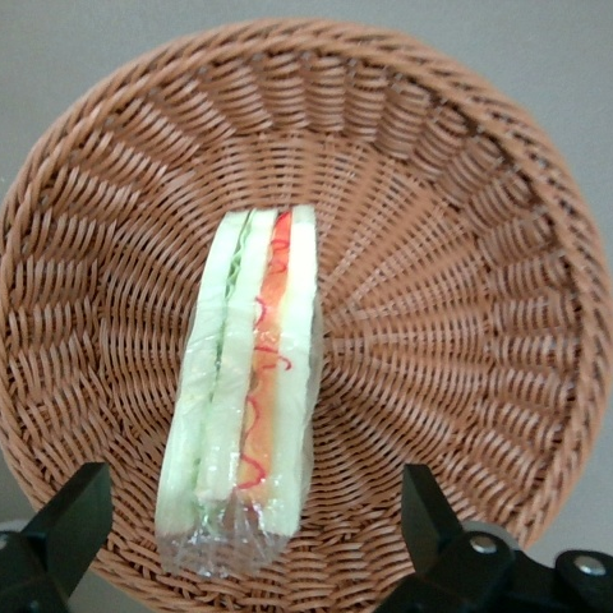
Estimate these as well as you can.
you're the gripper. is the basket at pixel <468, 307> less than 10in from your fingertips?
yes

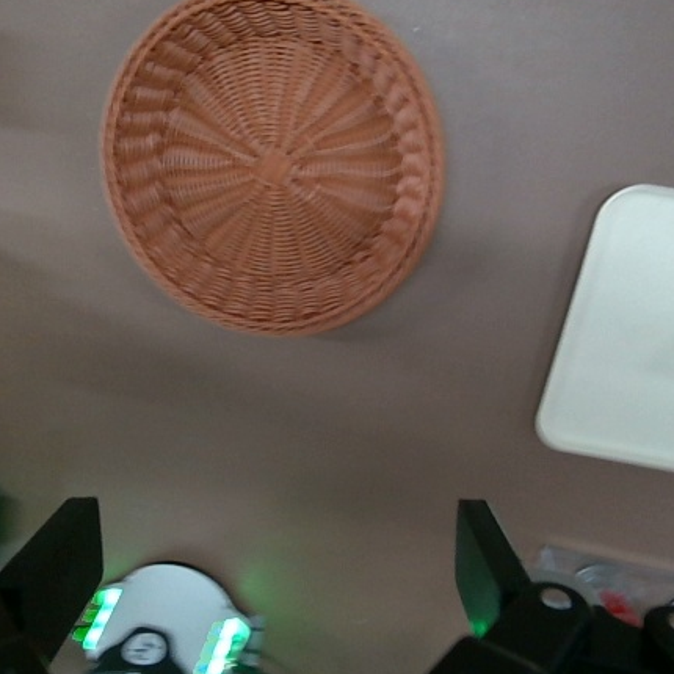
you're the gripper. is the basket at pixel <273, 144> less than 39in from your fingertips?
yes

